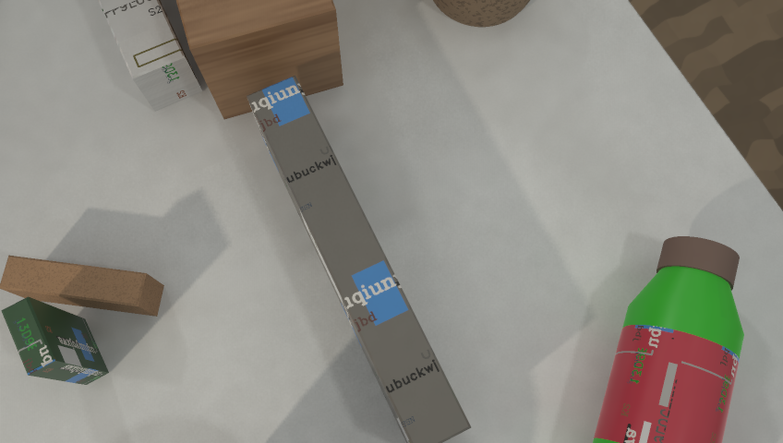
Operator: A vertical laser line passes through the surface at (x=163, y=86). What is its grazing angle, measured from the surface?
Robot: About 0°.
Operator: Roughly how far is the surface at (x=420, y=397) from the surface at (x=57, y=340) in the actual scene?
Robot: About 13.6cm.
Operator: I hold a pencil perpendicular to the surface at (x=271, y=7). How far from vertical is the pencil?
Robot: About 0°.
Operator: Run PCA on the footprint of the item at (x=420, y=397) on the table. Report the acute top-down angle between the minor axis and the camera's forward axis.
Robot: About 64°.
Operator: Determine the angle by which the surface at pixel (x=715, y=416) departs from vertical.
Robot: About 58°.
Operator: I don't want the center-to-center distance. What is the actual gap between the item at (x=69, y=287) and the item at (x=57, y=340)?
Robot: About 0.5cm.
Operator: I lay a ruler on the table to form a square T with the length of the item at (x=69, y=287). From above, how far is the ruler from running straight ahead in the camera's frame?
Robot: About 7°.
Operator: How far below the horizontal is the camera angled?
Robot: About 73°.
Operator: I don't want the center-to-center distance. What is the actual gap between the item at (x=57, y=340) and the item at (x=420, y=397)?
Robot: About 10.1cm.
